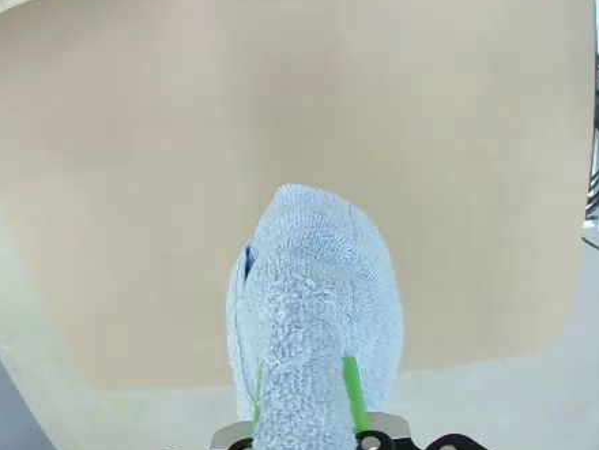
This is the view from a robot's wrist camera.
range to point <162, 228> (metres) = 0.46
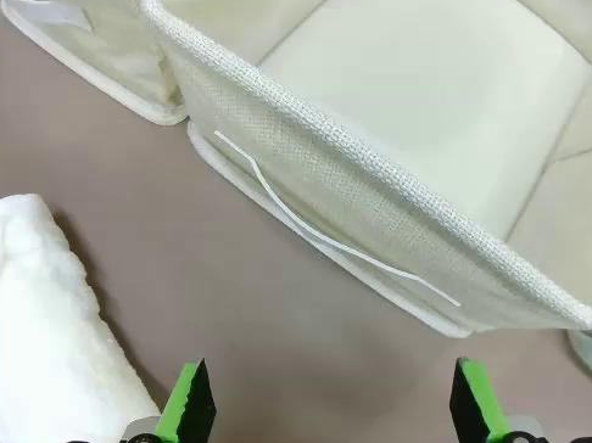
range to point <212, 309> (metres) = 0.25
